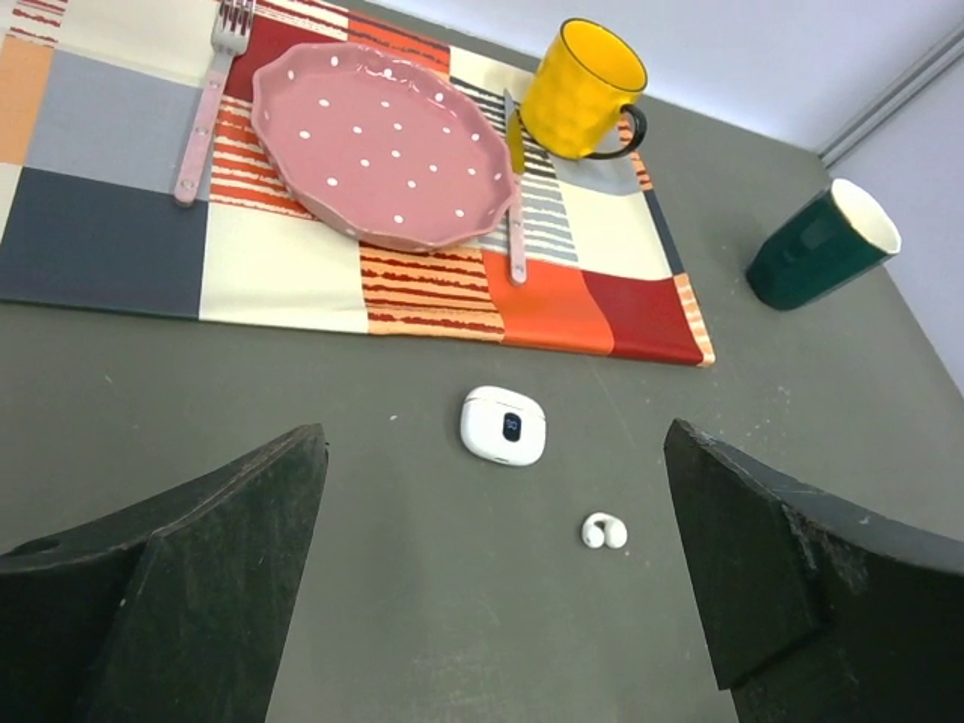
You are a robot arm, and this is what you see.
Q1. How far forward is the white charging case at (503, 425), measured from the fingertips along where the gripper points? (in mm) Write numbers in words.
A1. one hundred thirteen millimetres

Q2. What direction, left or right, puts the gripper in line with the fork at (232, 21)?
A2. left

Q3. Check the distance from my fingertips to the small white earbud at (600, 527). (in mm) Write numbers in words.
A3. two hundred forty-two millimetres

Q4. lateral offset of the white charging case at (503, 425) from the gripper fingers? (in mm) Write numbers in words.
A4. right six millimetres

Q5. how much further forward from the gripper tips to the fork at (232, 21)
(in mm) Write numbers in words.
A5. three hundred eighty-eight millimetres

